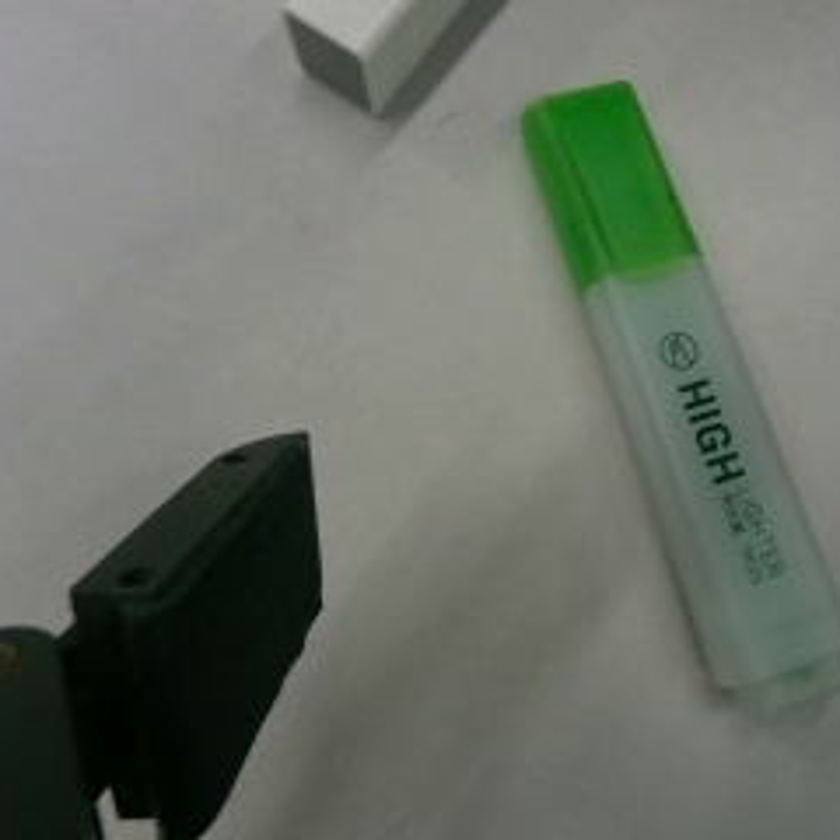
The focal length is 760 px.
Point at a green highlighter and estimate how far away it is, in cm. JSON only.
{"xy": [726, 502], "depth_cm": 13.1}
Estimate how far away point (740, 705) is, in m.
0.14
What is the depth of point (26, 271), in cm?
14.2
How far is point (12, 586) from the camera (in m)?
0.13
